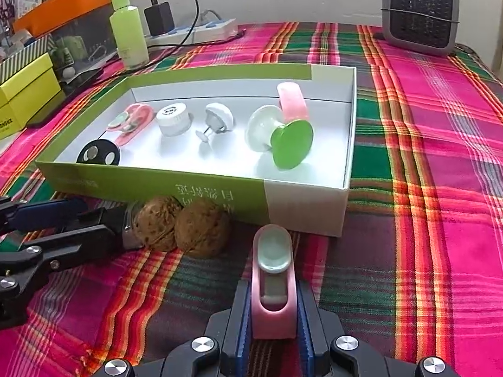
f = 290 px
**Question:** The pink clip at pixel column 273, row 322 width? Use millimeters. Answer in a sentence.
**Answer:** A gripper closing on the pink clip at pixel column 273, row 322 needs an opening of about 18 mm.

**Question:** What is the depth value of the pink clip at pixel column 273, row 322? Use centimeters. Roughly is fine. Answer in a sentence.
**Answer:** The pink clip at pixel column 273, row 322 is at a depth of 11 cm.

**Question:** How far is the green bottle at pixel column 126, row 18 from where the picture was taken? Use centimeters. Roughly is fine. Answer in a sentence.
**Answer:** From the lens, the green bottle at pixel column 126, row 18 is about 33 cm away.

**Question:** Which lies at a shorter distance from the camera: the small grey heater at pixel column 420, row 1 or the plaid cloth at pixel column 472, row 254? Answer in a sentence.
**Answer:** Looking at the small grey heater at pixel column 420, row 1 and the plaid cloth at pixel column 472, row 254, the camera sits closer to the plaid cloth.

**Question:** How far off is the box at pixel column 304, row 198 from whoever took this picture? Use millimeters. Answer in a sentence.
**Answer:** The camera is separated from the box at pixel column 304, row 198 by 129 mm.

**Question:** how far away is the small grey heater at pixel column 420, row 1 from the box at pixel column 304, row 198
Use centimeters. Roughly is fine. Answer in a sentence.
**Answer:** The actual distance between the box at pixel column 304, row 198 and the small grey heater at pixel column 420, row 1 is close to 39 cm.

